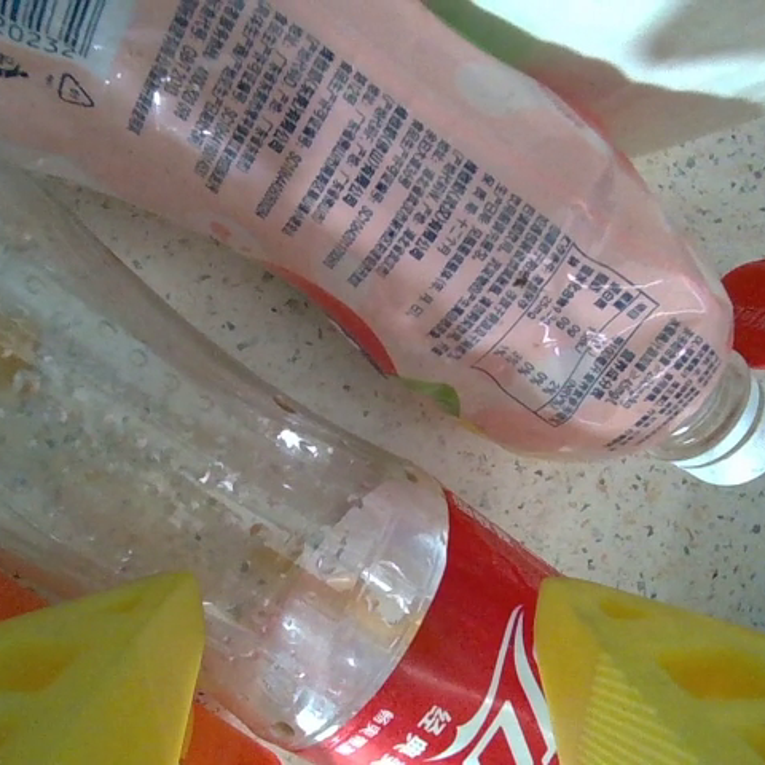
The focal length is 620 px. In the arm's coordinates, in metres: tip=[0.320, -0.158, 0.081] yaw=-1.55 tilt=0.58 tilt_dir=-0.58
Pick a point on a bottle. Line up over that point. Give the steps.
Bottle: pixel (338, 139)
Going straight down, the gripper lands at: (340, 582)
Offset right in the picture ~ -0.002 m
Offset up in the picture ~ 0.073 m
Picture right, in the arm's axes = (cos(yaw), sin(yaw)) = (cos(-1.55), sin(-1.55)) = (0.021, -1.000)
Picture up, in the arm's axes = (-sin(yaw), cos(yaw)) = (1.000, 0.021)
Move = offset right * picture right + offset up * picture up = -0.002 * (0.021, -1.000) + 0.073 * (1.000, 0.021) = (0.073, 0.004) m
Target = tip + move = (0.320, -0.158) + (0.073, 0.004) = (0.393, -0.154) m
Distance to move = sqrt(0.073**2 + 0.004**2) = 0.073 m
Lined up to begin with (within 0.02 m)? 0.073 >= 0.02, so no
